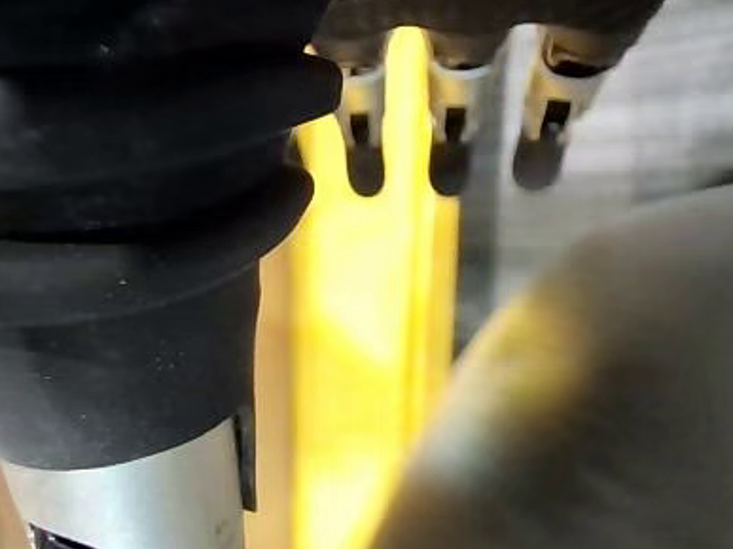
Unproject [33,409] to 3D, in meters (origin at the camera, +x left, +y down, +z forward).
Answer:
(0.039, 0.016, 0.068)

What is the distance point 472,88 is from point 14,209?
0.12 m

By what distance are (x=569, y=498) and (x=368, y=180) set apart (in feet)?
0.35

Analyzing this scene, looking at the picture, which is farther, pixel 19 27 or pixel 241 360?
pixel 241 360

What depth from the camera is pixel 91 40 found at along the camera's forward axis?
0.156ft

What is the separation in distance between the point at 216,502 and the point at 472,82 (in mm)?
110

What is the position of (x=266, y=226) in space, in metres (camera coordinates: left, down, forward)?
(0.012, -0.006, 0.068)

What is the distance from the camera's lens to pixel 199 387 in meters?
0.07

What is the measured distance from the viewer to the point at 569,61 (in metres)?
0.12

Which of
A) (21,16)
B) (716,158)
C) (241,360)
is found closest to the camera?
(21,16)

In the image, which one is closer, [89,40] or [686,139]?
[89,40]

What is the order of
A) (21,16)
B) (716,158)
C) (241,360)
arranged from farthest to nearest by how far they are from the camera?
(716,158) → (241,360) → (21,16)

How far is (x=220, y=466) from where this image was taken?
3.27 inches

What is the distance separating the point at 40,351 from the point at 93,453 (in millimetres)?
16

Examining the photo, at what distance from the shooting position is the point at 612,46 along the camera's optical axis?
0.11 meters

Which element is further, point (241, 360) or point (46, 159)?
point (241, 360)

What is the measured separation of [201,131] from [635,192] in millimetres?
594

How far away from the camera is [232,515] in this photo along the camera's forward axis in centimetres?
8.9

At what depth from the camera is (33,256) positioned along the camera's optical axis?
5.6 centimetres

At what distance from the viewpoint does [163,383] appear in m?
0.07

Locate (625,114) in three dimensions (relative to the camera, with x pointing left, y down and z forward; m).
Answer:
(-0.262, -0.161, 0.573)

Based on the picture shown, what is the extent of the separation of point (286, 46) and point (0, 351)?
46mm

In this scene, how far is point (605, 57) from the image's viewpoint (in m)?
0.11
